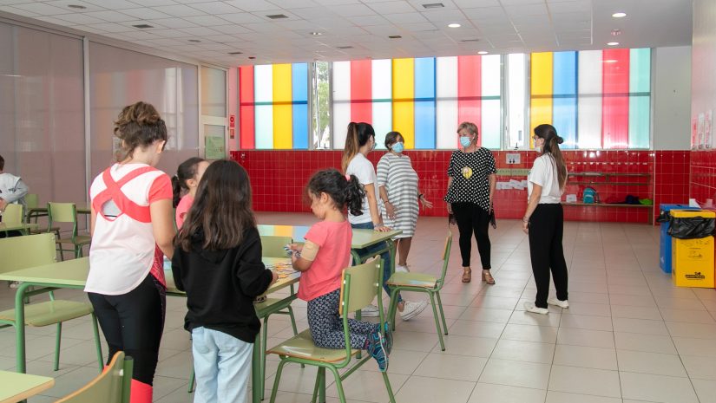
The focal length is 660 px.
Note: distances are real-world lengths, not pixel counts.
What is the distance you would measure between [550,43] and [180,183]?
27.6ft

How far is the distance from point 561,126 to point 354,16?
5.23 meters

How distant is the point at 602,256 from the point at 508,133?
4.93m

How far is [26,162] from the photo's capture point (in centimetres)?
911

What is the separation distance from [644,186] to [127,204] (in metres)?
11.1

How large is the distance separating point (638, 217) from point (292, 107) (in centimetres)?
715

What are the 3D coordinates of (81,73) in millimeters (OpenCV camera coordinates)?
(-4217, -1956, 10008)

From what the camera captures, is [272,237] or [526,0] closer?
[272,237]

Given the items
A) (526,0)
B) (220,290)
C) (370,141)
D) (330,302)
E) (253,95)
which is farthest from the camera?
(253,95)

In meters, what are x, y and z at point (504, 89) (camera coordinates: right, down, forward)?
(2.81, -2.14, 12.57)

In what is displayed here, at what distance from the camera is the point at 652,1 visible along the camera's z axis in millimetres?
8273

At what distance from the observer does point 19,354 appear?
3.07 meters

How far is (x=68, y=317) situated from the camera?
11.7 ft

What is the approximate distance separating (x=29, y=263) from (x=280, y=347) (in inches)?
67.9

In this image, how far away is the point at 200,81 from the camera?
13062 mm

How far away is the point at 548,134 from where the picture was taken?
526cm

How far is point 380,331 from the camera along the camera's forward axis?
3031mm

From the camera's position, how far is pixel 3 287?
6352 mm

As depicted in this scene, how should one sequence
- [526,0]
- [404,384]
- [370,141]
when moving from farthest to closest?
[526,0] > [370,141] > [404,384]

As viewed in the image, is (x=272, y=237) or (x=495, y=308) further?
(x=495, y=308)

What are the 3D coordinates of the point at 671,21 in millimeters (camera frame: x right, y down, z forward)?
(4481, -2582, 9398)

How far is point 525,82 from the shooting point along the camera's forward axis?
40.9 feet

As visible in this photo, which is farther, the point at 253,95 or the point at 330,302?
the point at 253,95
